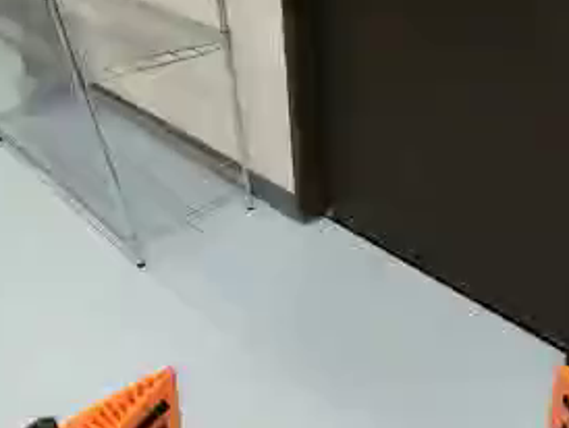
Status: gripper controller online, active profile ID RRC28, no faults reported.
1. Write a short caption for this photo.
A robot gripper with orange fingers faces a pale floor, a wire shelving unit and a dark door.
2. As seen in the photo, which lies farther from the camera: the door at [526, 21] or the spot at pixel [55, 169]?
Probably the spot at pixel [55, 169].
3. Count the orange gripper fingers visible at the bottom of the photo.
Two
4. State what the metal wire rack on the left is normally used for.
Storing things on shelves
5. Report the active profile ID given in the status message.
The active profile ID is RRC28.
